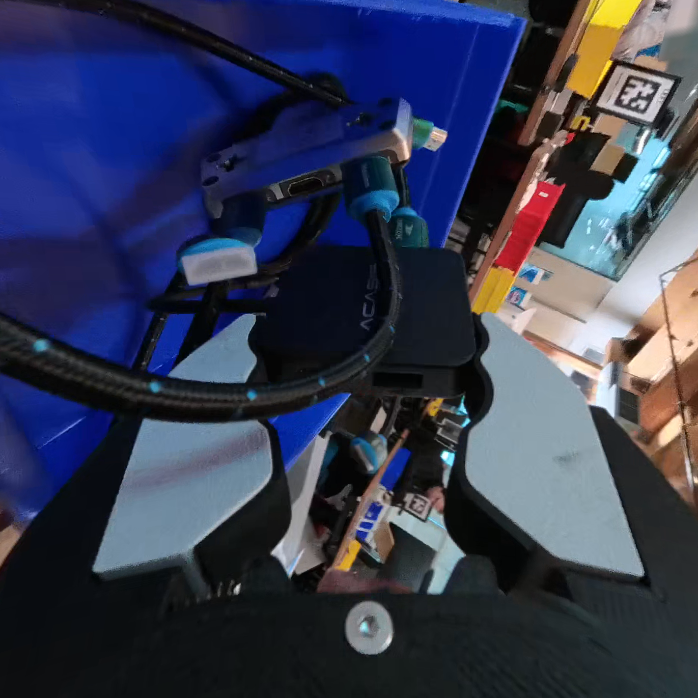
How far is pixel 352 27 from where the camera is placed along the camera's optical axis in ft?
0.82

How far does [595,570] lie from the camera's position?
0.06m

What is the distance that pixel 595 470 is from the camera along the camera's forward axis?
0.240ft

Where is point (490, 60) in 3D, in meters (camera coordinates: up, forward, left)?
(0.171, 0.236, -0.084)

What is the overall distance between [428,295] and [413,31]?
21.7 cm

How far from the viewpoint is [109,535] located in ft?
0.22

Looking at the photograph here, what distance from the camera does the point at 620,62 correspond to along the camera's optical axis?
73.29 inches

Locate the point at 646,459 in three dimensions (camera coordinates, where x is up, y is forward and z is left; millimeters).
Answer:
(-21, 75, -56)

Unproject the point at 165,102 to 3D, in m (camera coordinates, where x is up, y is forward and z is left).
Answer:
(0.107, 0.179, 0.079)

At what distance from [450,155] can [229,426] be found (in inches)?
10.29

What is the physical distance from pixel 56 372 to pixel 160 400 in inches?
0.53

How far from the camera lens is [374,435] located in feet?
5.16

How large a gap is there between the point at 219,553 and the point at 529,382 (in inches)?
2.88

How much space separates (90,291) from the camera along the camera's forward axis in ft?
0.64

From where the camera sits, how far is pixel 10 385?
0.605 feet

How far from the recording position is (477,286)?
1.61 metres

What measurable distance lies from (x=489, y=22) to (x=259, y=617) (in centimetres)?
23.4
